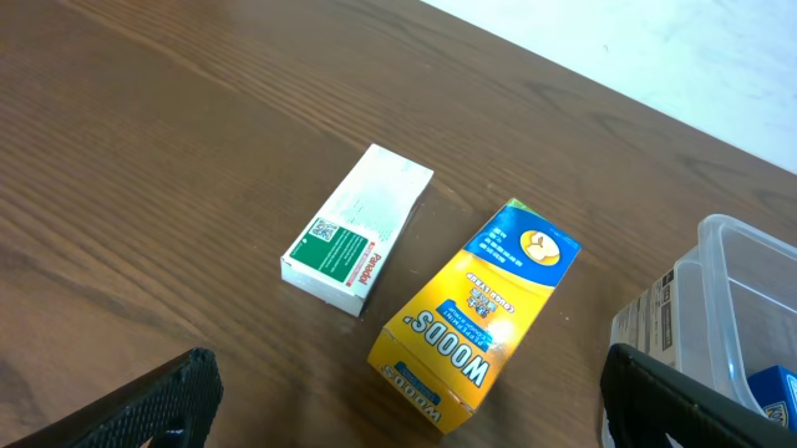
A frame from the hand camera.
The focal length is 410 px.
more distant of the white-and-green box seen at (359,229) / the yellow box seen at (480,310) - The white-and-green box
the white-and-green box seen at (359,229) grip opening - 51 millimeters
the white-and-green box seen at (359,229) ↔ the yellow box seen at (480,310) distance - 86 millimeters
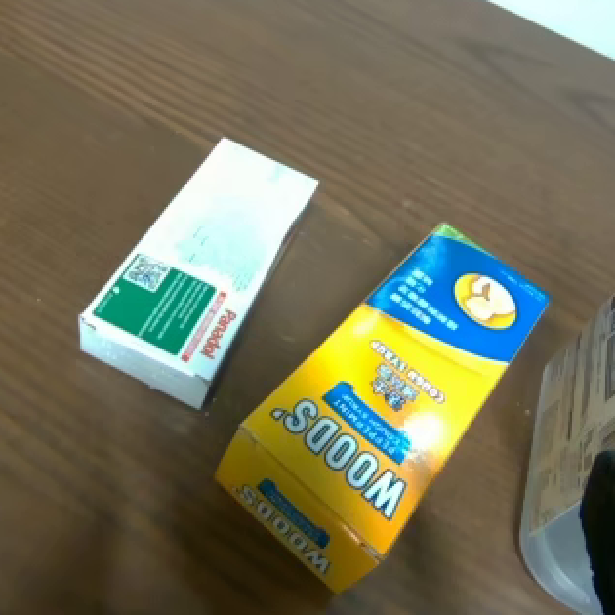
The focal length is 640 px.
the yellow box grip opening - 54 millimeters
